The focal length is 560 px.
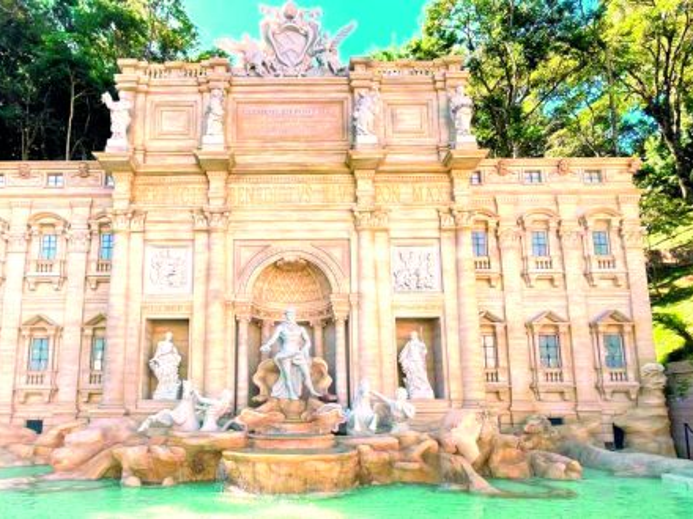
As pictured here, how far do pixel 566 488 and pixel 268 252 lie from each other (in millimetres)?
10525

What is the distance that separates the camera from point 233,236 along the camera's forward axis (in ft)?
59.4

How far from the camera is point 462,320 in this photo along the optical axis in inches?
708

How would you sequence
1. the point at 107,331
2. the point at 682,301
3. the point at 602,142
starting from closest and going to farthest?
the point at 107,331 → the point at 682,301 → the point at 602,142

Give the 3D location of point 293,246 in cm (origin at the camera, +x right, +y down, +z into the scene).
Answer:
(-174, -44, 1820)

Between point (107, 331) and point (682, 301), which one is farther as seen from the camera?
point (682, 301)

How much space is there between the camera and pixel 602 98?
35.7m

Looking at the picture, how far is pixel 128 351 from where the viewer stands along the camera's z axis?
16743 millimetres

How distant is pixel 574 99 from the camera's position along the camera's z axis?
34992mm

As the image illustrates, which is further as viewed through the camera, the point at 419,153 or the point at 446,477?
the point at 419,153

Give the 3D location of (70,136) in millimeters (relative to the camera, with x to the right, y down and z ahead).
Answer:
(-15423, -6907, 29984)

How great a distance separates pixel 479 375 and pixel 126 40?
82.4ft

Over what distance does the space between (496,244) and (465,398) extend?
5.47m

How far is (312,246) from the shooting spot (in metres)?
18.3

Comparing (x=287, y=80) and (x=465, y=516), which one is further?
(x=287, y=80)

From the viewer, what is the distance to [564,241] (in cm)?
1993

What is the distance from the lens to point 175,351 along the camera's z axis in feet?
57.1

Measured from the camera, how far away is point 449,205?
18781 millimetres

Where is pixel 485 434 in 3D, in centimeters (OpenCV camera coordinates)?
(325, 415, 1370)

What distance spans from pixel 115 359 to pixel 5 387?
4.16m

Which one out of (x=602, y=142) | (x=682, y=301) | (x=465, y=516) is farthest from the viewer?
(x=602, y=142)

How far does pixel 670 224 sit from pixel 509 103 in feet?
33.2

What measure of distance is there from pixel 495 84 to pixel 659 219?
11495 millimetres
